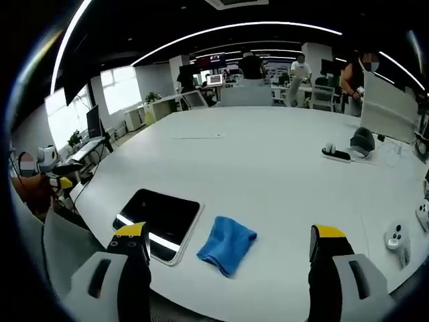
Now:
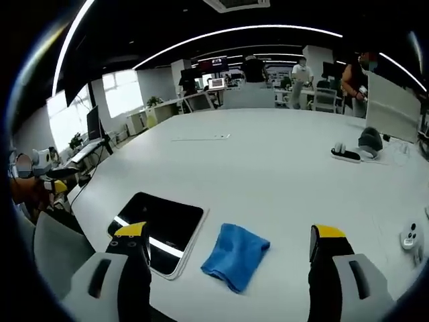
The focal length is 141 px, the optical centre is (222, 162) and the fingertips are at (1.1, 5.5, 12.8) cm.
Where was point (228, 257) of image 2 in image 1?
[220, 245]
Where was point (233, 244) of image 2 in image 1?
[224, 234]
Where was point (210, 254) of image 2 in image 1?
[205, 242]
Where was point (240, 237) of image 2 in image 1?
[231, 228]
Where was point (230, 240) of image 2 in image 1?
[222, 231]
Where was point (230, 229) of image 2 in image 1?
[223, 220]
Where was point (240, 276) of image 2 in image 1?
[230, 262]
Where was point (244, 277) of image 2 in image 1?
[234, 263]
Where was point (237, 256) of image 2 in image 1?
[228, 245]
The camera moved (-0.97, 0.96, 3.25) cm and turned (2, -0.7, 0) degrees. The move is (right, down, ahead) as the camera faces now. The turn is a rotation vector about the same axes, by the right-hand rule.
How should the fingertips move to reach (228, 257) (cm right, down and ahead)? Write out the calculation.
Match in image 1: (220, 245)
Lens distortion: too large to triangulate
Estimated depth ≈ 16.8 cm
Right of the camera ≈ 0.9 cm
Down from the camera ≈ 13.4 cm
From the fingertips = (right, down, depth) − fingertips = (0.9, 13.4, 16.8) − (1.1, 5.5, 12.8) = (-0.2, 7.9, 4.0) cm
Between the fingers? no
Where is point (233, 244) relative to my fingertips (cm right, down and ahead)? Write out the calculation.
Match in image 1: (224, 234)
Lens distortion: too large to triangulate
Estimated depth ≈ 18.5 cm
Right of the camera ≈ 1.6 cm
Down from the camera ≈ 12.2 cm
From the fingertips = (right, down, depth) − fingertips = (1.6, 12.2, 18.5) − (1.1, 5.5, 12.8) = (0.5, 6.7, 5.7) cm
Between the fingers? no
